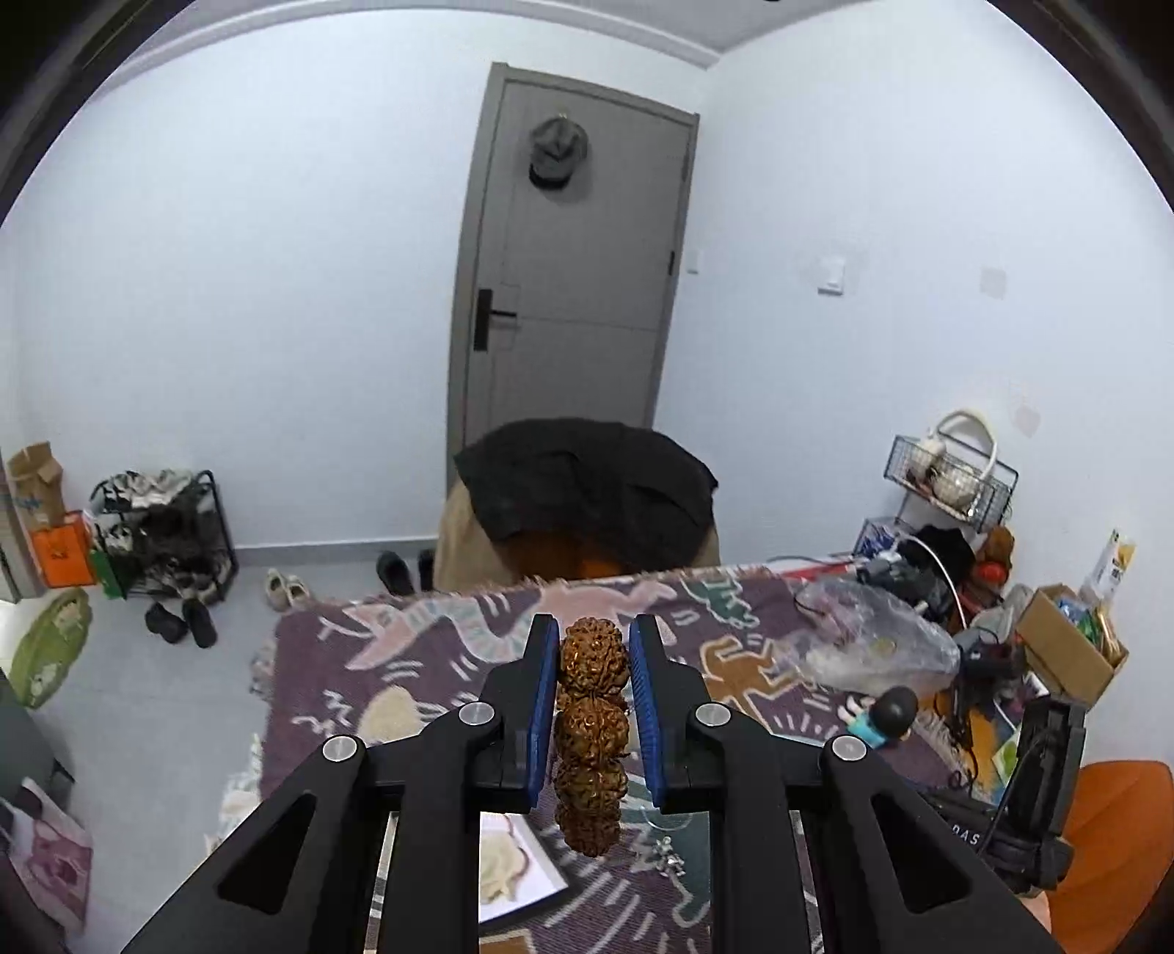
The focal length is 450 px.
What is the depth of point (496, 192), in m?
1.288
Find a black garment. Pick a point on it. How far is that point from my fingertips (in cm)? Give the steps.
Where the fingertips would meet: at (590, 628), depth ~ 13.1 cm
Black garment: at (621, 488), depth ~ 81.3 cm
Ahead = object depth - fingertip depth = 81.3 - 13.1 = 68.2 cm
Right of the fingertips ~ 5.6 cm
Down from the fingertips ~ -7.5 cm
Straight-line distance = sqrt(ahead**2 + right**2 + down**2) = sqrt(68.2**2 + 5.6**2 + (-7.5)**2) = 68.8 cm
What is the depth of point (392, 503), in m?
1.728
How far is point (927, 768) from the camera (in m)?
0.381
